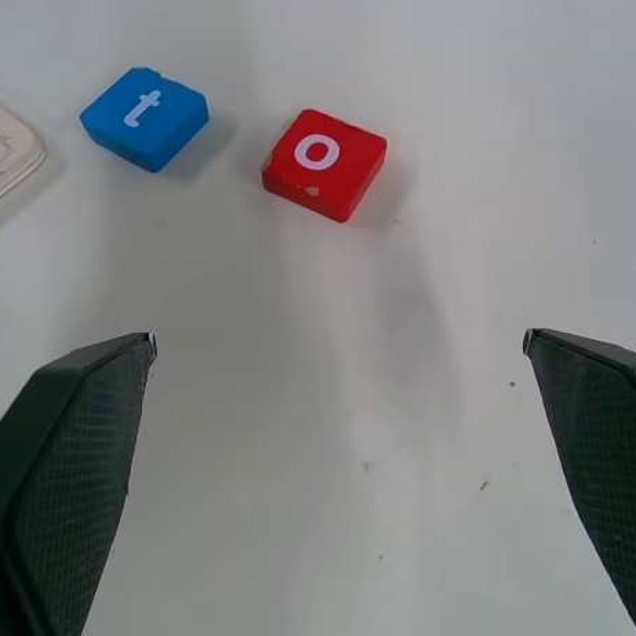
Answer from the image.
Q1. To avoid crossing, the arm entering from the image's right edge should take which object, the red tile near (x=326, y=160) or the blue tile near (x=148, y=115)?
A1. the red tile

Q2. If a scanner moves across this frame left to right, which of the red tile near (x=326, y=160) or the blue tile near (x=148, y=115) gets scanned earlier?
A2. the blue tile

